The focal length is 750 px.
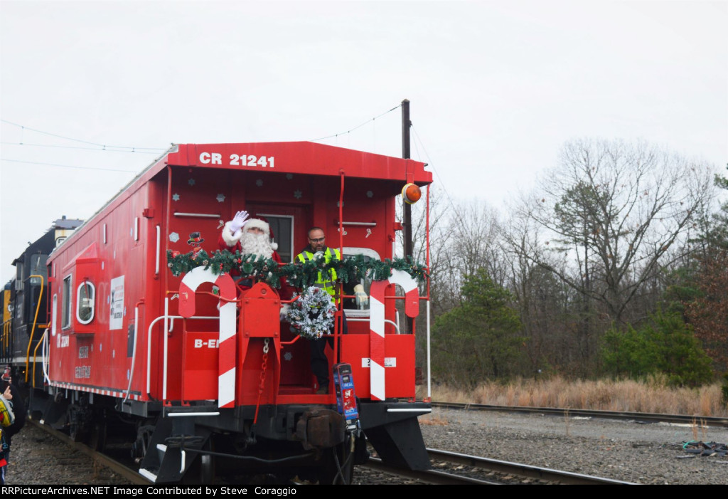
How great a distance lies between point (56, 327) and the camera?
11438 mm

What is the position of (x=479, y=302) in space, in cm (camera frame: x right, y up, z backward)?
(416, -189, -2695)

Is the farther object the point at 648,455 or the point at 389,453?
the point at 648,455

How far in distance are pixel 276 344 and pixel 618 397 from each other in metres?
15.7

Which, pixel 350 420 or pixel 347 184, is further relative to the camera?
pixel 347 184

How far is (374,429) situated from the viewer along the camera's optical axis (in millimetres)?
7207

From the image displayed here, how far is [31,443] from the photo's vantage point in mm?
13438

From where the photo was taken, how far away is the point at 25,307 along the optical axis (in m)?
14.0

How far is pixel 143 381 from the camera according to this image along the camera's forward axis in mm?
6855

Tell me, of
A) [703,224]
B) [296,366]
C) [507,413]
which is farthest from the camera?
[703,224]

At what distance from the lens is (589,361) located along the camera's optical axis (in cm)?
2972

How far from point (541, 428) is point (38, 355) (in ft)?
31.4

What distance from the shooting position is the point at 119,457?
419 inches

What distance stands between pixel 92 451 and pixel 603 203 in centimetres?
2886

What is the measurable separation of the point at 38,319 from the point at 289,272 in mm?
8532

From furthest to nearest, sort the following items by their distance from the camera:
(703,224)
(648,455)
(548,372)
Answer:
(703,224), (548,372), (648,455)

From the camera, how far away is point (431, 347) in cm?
2936

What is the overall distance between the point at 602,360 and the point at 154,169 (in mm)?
22388

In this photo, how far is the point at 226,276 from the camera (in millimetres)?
6449

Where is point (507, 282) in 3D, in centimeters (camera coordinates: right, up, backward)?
(764, -174, -3972)

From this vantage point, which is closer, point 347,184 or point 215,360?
point 215,360

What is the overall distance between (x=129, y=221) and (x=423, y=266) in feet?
10.5

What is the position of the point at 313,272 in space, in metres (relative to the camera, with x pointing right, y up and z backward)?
(-0.45, -0.20, -6.70)
